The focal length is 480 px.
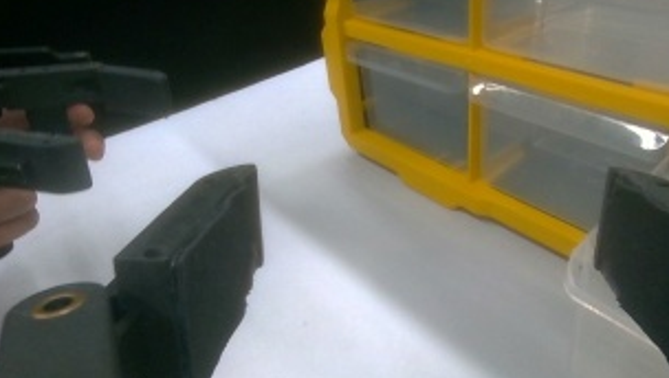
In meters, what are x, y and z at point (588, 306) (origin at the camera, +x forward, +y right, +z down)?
(0.153, 0.085, 0.039)

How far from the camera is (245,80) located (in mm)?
597

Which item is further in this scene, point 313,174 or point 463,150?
point 313,174

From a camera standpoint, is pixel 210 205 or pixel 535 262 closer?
pixel 210 205

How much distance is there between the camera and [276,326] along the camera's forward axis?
0.285 m

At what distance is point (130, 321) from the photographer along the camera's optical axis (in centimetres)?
6.8

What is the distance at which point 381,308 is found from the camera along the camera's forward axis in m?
0.282

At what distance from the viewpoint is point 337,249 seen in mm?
329

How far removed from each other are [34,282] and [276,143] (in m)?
0.212

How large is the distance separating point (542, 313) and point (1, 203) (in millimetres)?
305

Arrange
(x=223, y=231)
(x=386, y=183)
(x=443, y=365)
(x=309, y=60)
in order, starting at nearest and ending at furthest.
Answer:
1. (x=223, y=231)
2. (x=443, y=365)
3. (x=386, y=183)
4. (x=309, y=60)

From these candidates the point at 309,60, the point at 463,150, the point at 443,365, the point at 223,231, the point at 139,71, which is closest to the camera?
the point at 223,231

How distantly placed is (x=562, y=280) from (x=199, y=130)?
0.372m

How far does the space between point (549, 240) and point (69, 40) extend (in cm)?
47.3

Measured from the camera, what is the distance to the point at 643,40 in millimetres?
199

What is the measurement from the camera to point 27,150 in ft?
0.662

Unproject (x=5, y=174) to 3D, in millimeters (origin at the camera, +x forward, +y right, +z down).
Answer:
(209, -133, -6)

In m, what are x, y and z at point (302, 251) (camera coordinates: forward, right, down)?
(0.333, -0.021, 0.042)

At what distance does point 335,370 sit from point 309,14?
471 millimetres

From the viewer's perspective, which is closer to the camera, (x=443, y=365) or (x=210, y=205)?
(x=210, y=205)

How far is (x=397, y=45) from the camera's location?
0.321m

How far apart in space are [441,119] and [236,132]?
233mm

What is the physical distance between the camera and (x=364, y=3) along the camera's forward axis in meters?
0.342
